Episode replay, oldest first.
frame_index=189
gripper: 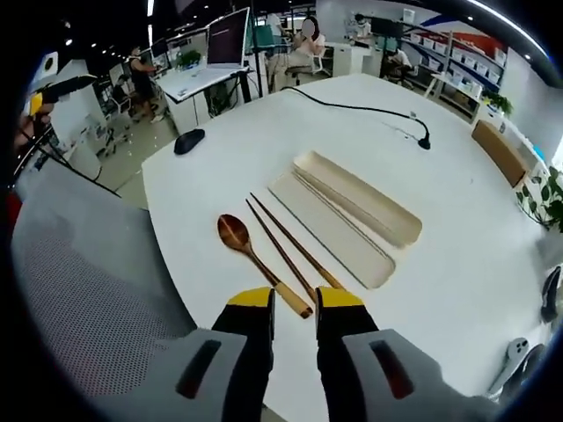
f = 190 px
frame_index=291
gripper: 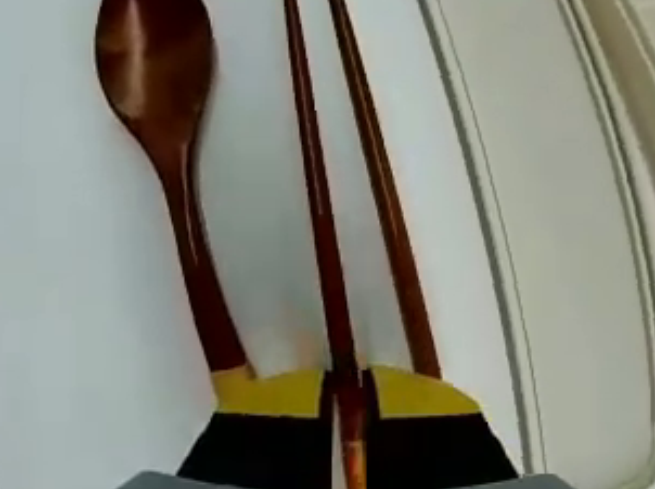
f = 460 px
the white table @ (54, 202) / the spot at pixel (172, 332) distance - 2.3 inches
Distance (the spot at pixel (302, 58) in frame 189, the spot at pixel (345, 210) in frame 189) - 97.7 inches
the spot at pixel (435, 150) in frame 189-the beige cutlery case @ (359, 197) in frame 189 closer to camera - The beige cutlery case @ (359, 197) in frame 189
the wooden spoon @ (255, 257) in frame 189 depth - 9.2 inches
